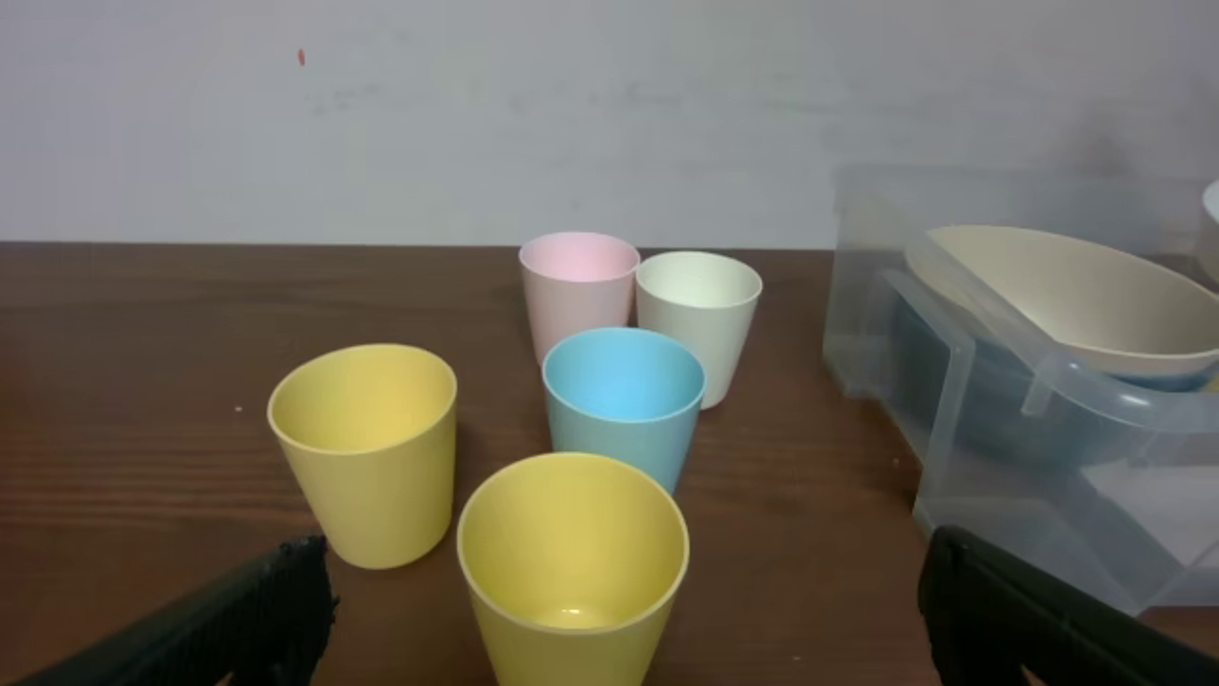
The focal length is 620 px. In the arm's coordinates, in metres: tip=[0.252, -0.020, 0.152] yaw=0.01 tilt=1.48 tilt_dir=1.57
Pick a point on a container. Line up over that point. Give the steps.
Container: pixel (1069, 456)
Where the gripper would land: below the image
Offset right in the image: about 0.182 m
Offset up in the image: about 0.117 m
Image right, in the arm's axes = (cos(yaw), sin(yaw)) = (cos(0.01), sin(0.01)) = (1.000, 0.010)
Image up, in the arm's axes = (-sin(yaw), cos(yaw)) = (-0.010, 1.000)
Move = offset right * image right + offset up * image up = 0.182 * (1.000, 0.010) + 0.117 * (-0.010, 1.000) = (0.181, 0.119) m
New position = tip + move = (0.252, -0.020) + (0.181, 0.119) = (0.433, 0.099) m
Distance to move = sqrt(0.181^2 + 0.119^2) = 0.217 m
Lined up already (within 0.02 m)? 0.217 >= 0.02, so no
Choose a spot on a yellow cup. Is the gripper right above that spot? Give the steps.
Yellow cup: pixel (362, 416)
Where the gripper would land: below the image
Offset right in the image: about -0.112 m
Offset up in the image: about 0.169 m
Image right, in the arm's axes = (cos(yaw), sin(yaw)) = (cos(0.01), sin(0.01)) = (1.000, 0.010)
Image up, in the arm's axes = (-sin(yaw), cos(yaw)) = (-0.010, 1.000)
Move = offset right * image right + offset up * image up = -0.112 * (1.000, 0.010) + 0.169 * (-0.010, 1.000) = (-0.114, 0.168) m
New position = tip + move = (0.252, -0.020) + (-0.114, 0.168) = (0.138, 0.148) m
Distance to move = sqrt((-0.114)^2 + 0.168^2) = 0.203 m
Lined up (within 0.02 m)? 0.203 >= 0.02, so no
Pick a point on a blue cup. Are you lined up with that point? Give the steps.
Blue cup: pixel (623, 378)
Where the gripper would land: below the image
Offset right in the image: about 0.012 m
Offset up in the image: about 0.203 m
Image right, in the arm's axes = (cos(yaw), sin(yaw)) = (cos(0.01), sin(0.01)) = (1.000, 0.010)
Image up, in the arm's axes = (-sin(yaw), cos(yaw)) = (-0.010, 1.000)
Move = offset right * image right + offset up * image up = 0.012 * (1.000, 0.010) + 0.203 * (-0.010, 1.000) = (0.010, 0.203) m
New position = tip + move = (0.252, -0.020) + (0.010, 0.203) = (0.262, 0.183) m
Distance to move = sqrt(0.010^2 + 0.203^2) = 0.203 m
Lined up (within 0.02 m)? 0.203 >= 0.02, so no
